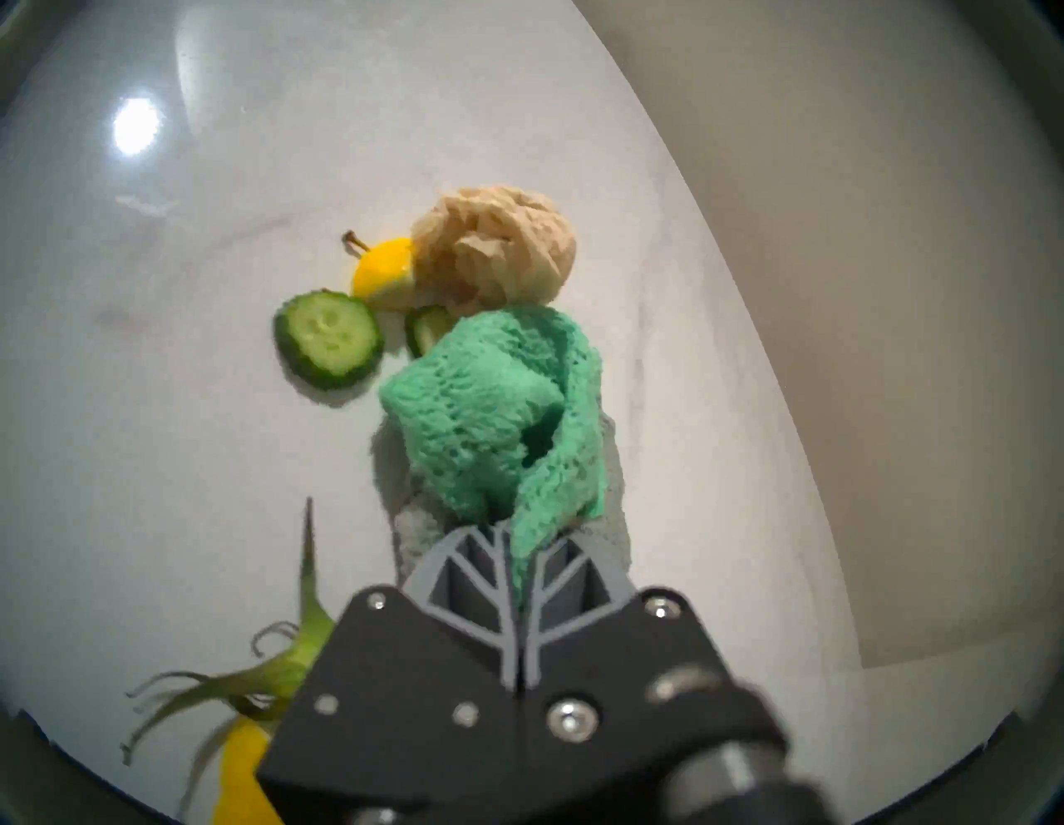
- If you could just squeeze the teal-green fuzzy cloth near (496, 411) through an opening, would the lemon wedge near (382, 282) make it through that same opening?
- yes
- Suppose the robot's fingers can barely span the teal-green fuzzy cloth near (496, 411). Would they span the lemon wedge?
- yes
